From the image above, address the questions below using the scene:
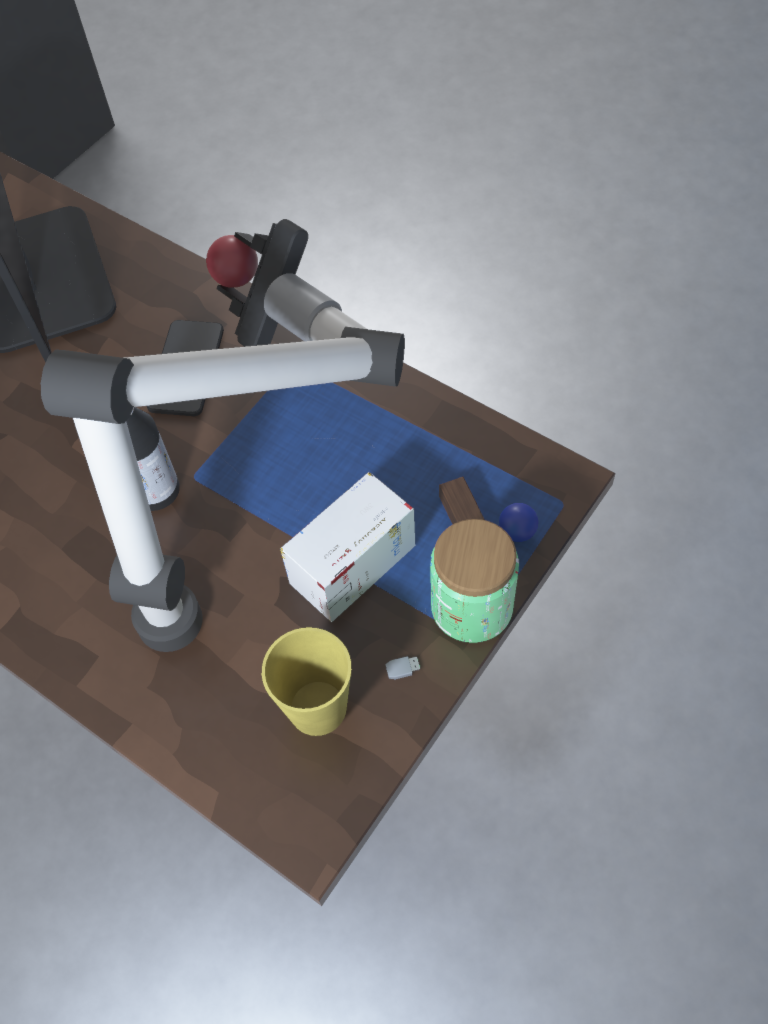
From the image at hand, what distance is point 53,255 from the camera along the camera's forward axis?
4.589 feet

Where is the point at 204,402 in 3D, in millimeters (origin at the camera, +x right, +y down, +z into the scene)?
(-218, -133, 1272)

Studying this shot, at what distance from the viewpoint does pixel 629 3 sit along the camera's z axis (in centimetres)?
264.7

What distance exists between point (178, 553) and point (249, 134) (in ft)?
5.244

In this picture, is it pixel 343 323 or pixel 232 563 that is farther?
pixel 232 563

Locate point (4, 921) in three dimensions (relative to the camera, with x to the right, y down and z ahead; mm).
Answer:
(-576, 622, 1592)

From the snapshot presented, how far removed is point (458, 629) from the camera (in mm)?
1072

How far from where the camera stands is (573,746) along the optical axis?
5.539ft

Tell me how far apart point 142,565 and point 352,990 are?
0.854 metres

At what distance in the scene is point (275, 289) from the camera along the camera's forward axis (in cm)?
108.6

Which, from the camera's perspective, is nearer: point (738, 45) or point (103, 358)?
point (103, 358)

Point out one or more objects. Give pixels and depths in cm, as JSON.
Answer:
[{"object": "jar", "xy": [473, 580], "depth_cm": 100.1}, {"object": "ball", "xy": [519, 521], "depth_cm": 112.4}]

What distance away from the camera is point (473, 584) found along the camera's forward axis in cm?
99.9

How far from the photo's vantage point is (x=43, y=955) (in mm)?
1565

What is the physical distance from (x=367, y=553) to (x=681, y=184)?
160.8 cm

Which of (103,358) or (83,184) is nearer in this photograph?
(103,358)

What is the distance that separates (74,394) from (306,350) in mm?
233

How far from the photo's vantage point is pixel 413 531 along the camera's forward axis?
112.9 centimetres
